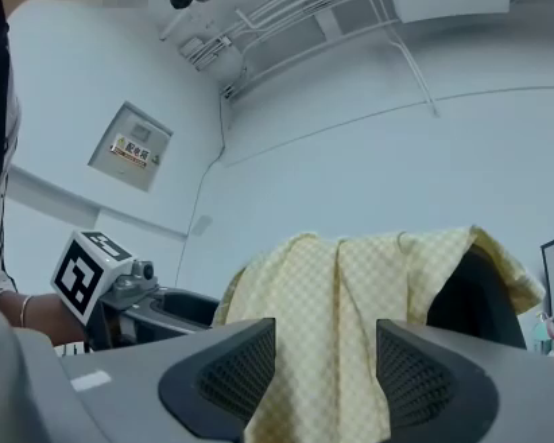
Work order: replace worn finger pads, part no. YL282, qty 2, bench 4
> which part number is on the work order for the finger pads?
YL282
> How far does the cloth at [321, 327] sit from the point at [453, 253]? Use centimetres. Use a full sentence.
The distance from the point at [453, 253] to the cloth at [321, 327] is 8.7 cm.
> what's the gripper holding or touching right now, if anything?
looks like a pale yellow checked cloth
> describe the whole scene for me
A wrist-level view looks up past two dark, textured gripper fingers with a pale yellow checkered cloth between them. On the left, a person's arm is next to another device carrying a black-and-white square marker. Behind are plain pale walls with a grey panel box, plus white pipes and cables near the ceiling.
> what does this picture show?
A gripper's view of a light yellow checked cloth in a white-walled room, with a marker-tagged device and someone's arm at the left.
